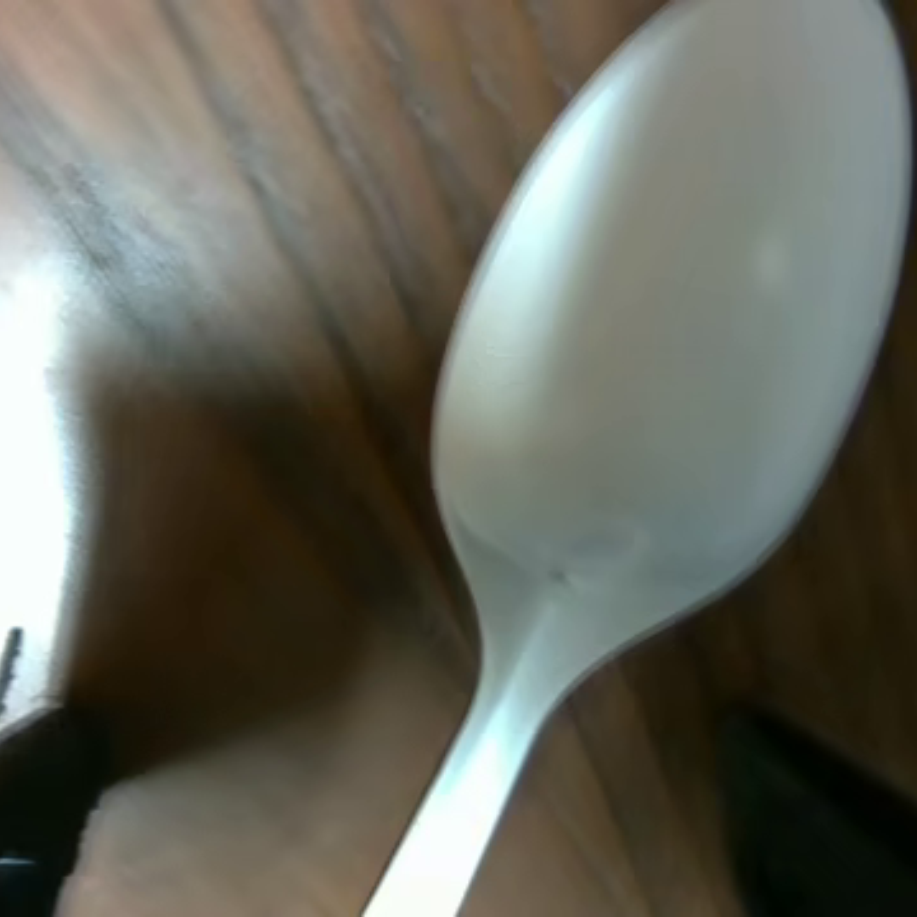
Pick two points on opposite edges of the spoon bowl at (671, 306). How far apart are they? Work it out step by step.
True size ≈ 3.9 cm
Opposite edges: (438, 386), (791, 524)
Size in the image = √((791 - 438)² + (524 - 386)²) = 379 px
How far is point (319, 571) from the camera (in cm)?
8.7
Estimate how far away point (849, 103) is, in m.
0.07
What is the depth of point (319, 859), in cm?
10.2
